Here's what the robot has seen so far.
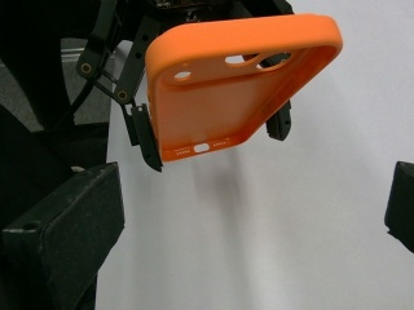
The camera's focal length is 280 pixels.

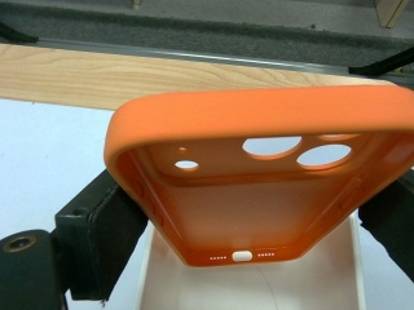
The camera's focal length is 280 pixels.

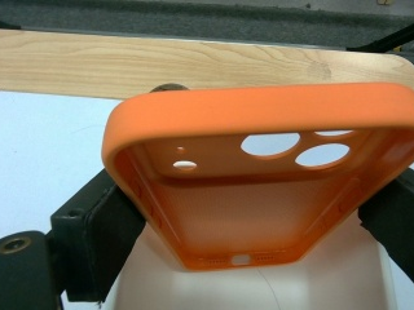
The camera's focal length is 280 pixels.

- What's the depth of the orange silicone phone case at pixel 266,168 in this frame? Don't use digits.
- Three inches.
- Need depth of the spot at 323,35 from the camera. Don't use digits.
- Forty-four inches.
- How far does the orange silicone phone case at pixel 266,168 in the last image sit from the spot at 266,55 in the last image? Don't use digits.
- Ten inches.
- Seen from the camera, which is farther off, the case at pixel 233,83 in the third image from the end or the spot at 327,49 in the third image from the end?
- The case at pixel 233,83 in the third image from the end.
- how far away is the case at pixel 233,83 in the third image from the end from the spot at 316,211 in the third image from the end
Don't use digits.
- Six inches.
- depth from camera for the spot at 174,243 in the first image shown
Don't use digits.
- Nine inches.
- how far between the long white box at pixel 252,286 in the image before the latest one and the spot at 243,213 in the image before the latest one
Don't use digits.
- Five inches.
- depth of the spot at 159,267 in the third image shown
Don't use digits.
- Seven inches.
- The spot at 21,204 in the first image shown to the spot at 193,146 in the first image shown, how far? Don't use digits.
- Seven inches.
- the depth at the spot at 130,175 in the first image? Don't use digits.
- Ten inches.
